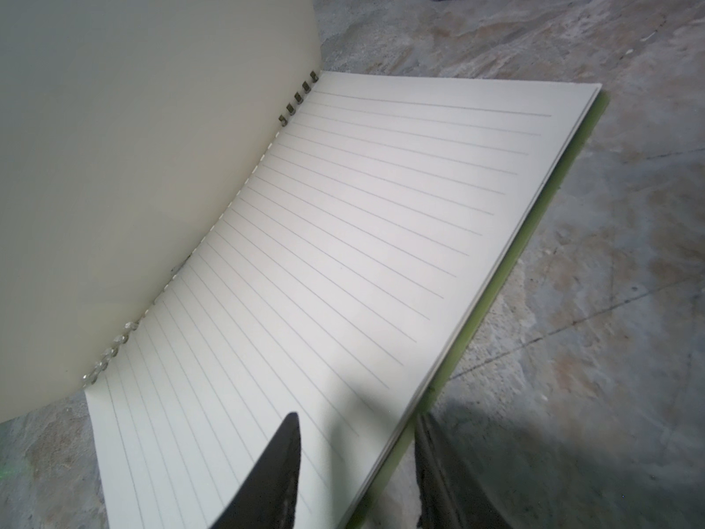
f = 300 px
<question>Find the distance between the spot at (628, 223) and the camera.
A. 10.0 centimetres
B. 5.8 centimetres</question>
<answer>A</answer>
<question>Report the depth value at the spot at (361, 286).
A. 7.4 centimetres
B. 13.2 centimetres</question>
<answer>B</answer>
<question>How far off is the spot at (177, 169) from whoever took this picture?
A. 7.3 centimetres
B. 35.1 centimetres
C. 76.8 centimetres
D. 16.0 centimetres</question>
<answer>D</answer>
